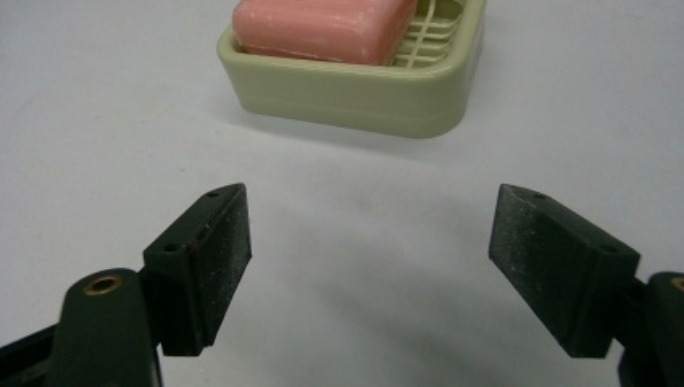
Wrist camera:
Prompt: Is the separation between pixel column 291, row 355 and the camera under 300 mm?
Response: Yes

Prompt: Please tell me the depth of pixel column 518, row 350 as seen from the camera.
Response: Approx. 110 mm

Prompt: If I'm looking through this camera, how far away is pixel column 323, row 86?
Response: Approx. 154 mm

